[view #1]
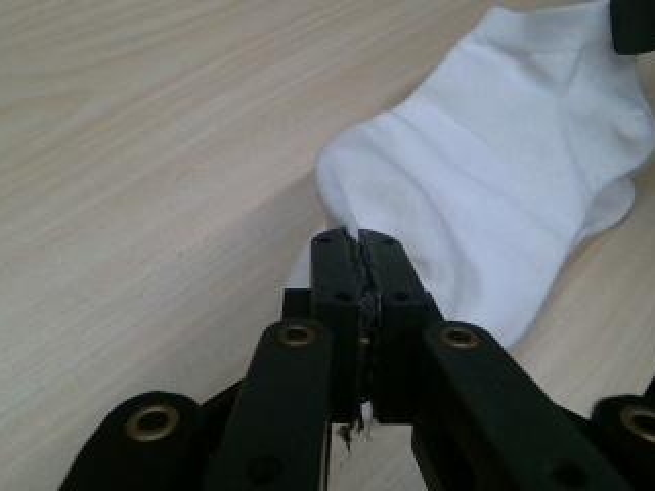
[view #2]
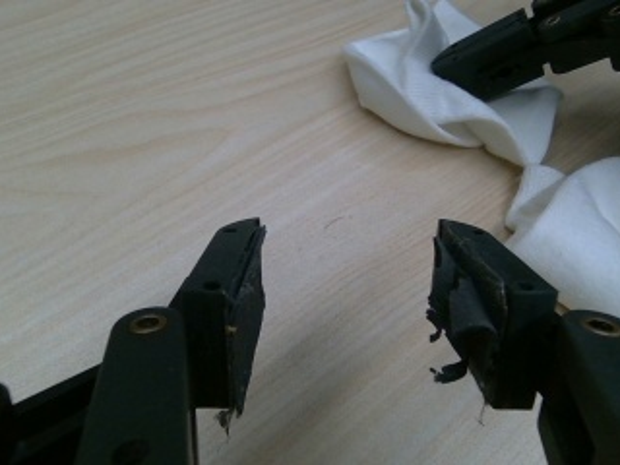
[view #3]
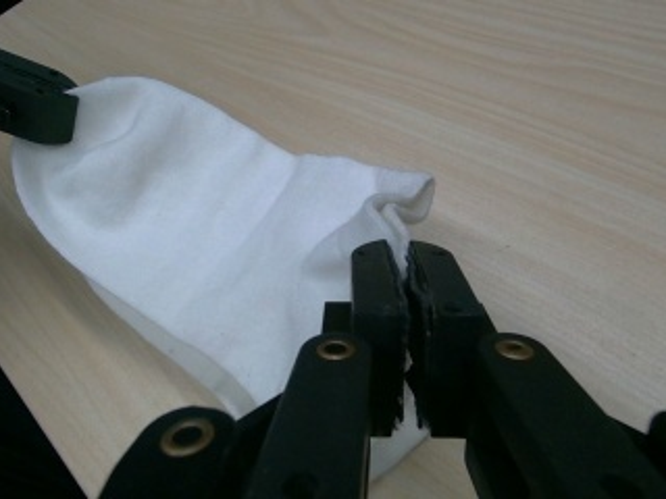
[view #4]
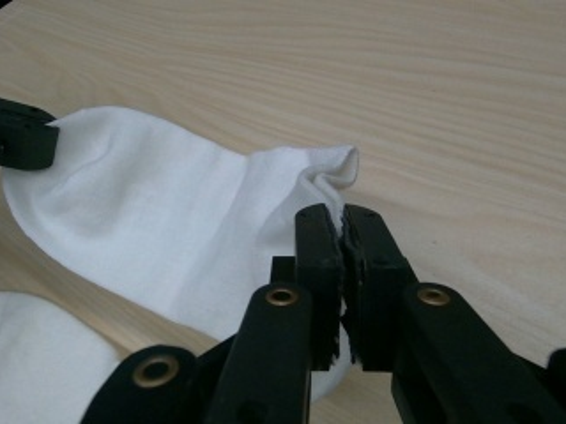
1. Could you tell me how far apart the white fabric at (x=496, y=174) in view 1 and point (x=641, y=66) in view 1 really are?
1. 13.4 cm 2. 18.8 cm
2.
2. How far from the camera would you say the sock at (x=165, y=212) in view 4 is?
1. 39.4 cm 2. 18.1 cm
2.
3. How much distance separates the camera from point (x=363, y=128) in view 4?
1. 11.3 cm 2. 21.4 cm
2.
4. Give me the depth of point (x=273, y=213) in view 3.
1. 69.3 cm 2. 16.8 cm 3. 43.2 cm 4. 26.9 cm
2.
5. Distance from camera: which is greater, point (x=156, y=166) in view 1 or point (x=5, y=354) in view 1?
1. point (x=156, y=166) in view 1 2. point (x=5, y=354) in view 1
1.
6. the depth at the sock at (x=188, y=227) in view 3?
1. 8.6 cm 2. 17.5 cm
2.
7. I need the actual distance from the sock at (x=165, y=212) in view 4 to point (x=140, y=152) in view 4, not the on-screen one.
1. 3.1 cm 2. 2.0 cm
1.
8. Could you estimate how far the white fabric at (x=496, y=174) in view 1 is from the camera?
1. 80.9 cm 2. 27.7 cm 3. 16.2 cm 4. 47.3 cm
3.
